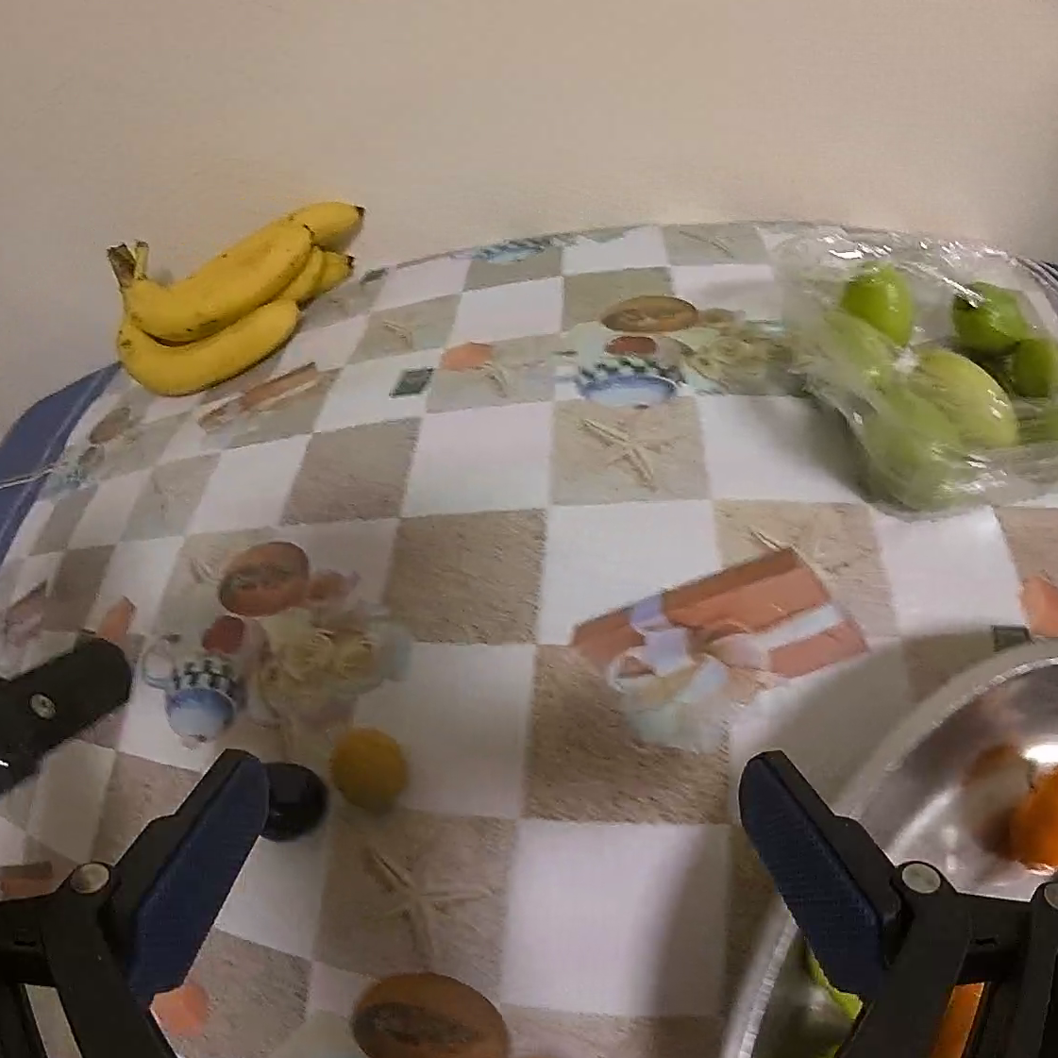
If the camera wanted to lean toward the small yellow fruit at (x=368, y=767), which way would it lean, right or left?

left

Pushed sideways the short way to the frame's border, which border does the small yellow fruit at (x=368, y=767) hit, left or right?

left

